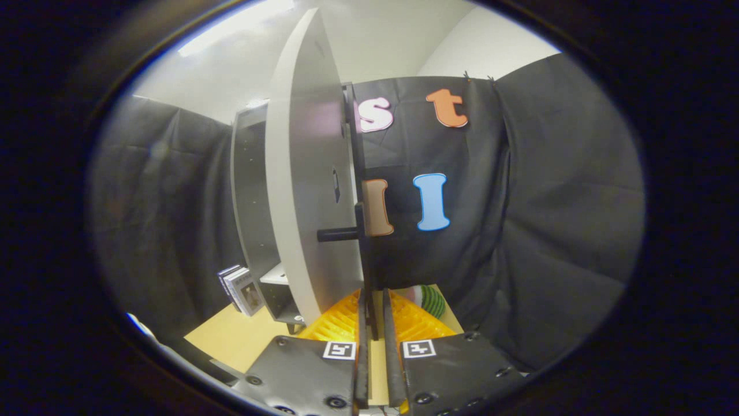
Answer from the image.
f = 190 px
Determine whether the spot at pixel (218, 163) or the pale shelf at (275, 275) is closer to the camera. pale shelf at (275, 275)
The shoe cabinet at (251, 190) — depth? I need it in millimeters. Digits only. 512
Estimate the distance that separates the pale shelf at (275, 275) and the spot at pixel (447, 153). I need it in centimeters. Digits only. 93.0
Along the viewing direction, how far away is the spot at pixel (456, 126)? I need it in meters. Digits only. 0.780
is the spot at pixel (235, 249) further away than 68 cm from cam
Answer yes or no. yes
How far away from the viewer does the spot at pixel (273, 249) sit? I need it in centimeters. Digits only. 60.8
